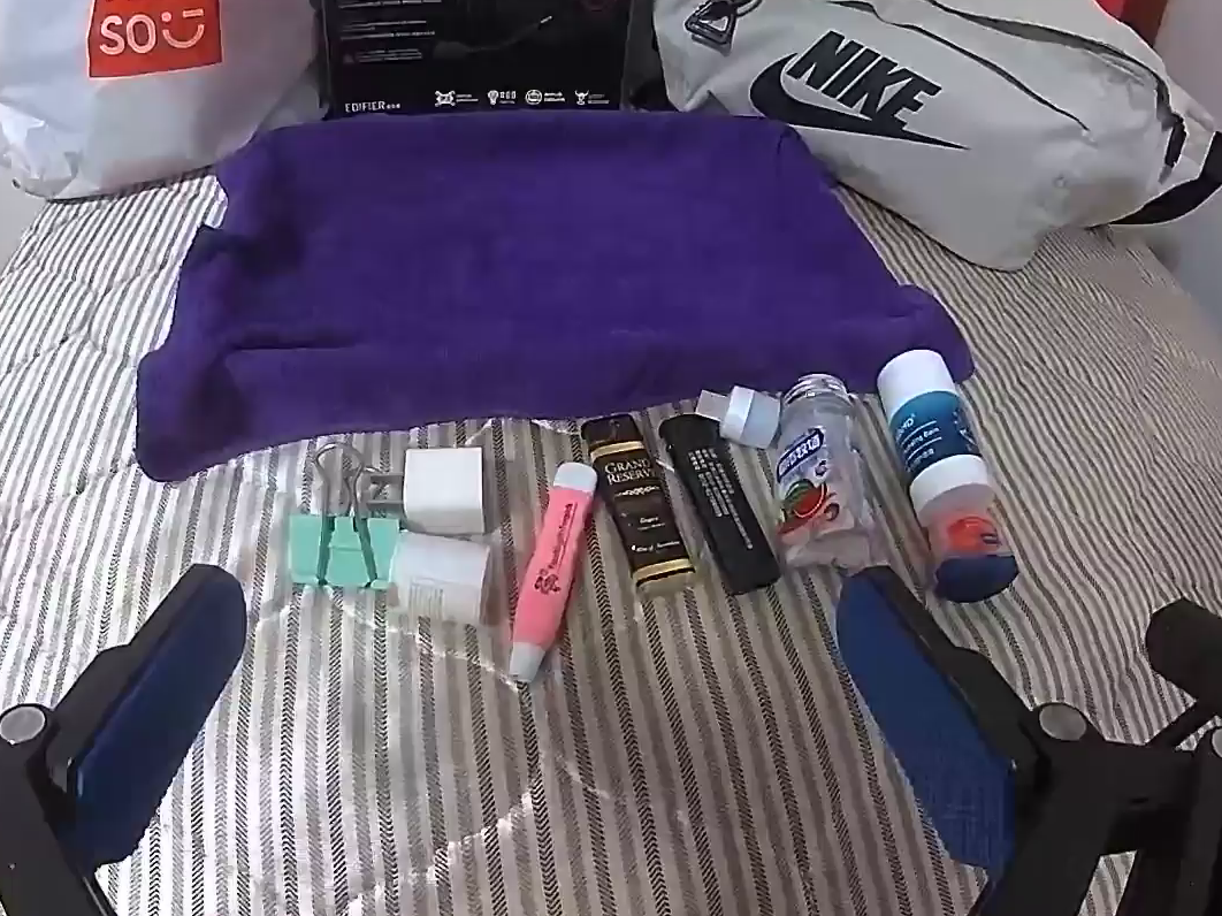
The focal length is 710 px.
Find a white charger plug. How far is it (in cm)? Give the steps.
Pixel: (447, 488)
Edge pixels: (401, 497), (485, 493)
Apparent size = √((485 - 401)² + (497 - 493)²) = 84 px
Physical size ≈ 2.9 cm
Depth = focal length × physical size / apparent size = 710 × 2.9 / 84 = 24.5 cm
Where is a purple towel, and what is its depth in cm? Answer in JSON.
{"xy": [542, 274], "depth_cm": 35.3}
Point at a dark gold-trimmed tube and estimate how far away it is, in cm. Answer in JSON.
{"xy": [636, 517], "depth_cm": 25.2}
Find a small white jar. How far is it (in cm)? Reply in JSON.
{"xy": [447, 579], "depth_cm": 21.5}
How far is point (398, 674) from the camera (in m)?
0.21
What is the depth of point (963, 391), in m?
0.31
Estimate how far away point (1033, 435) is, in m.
0.30
